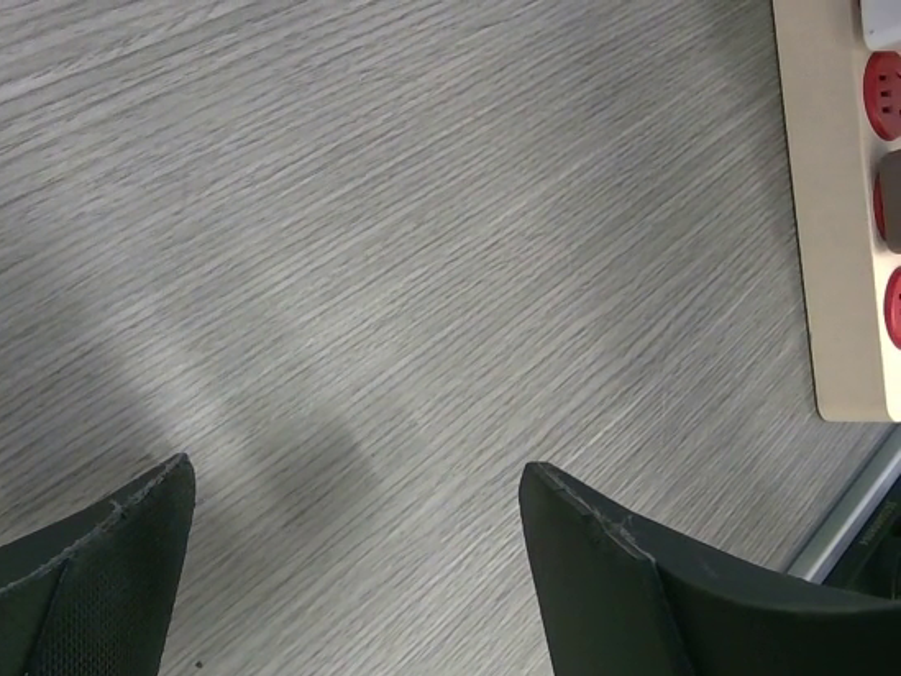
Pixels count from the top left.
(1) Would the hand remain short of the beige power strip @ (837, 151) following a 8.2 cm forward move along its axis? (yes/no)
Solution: Yes
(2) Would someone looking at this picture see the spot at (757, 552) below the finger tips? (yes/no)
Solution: Yes
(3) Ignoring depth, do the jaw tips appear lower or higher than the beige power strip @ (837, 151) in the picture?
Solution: Lower
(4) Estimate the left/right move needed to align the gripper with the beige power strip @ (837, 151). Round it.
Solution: Right 20 cm
